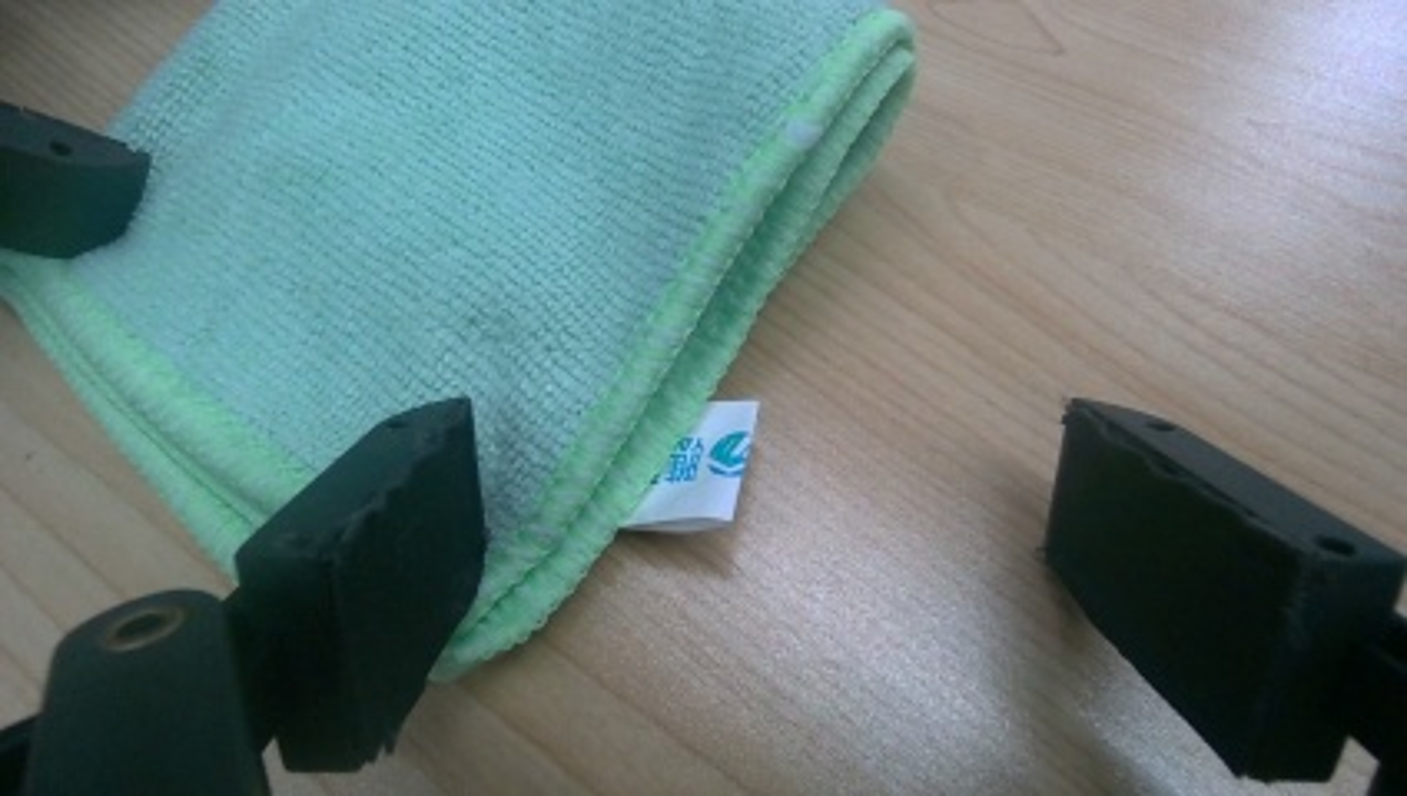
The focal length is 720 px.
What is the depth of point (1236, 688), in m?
0.06
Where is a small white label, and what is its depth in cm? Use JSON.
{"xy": [705, 462], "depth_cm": 10.0}
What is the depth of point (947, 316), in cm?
12.0
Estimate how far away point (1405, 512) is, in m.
0.10
